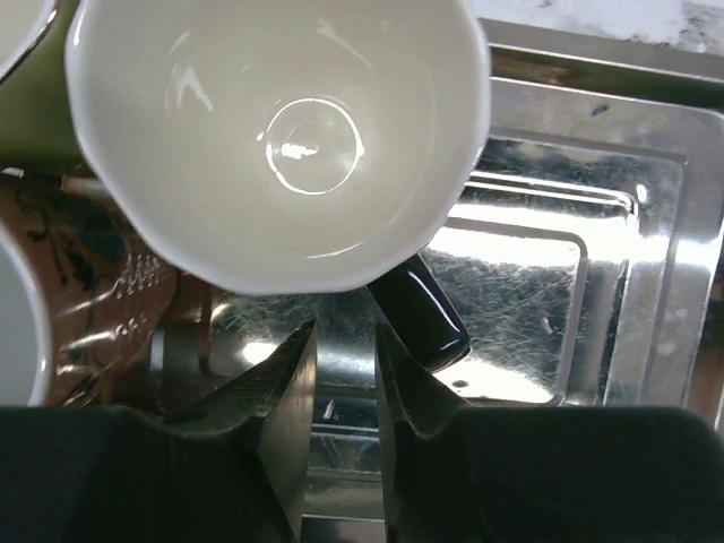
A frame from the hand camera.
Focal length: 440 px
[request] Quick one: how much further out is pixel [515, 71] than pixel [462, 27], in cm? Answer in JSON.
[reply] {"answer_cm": 10.7}
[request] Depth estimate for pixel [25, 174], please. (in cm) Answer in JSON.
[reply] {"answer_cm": 12.0}
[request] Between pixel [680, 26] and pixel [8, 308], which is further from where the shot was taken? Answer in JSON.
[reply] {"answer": "pixel [680, 26]"}
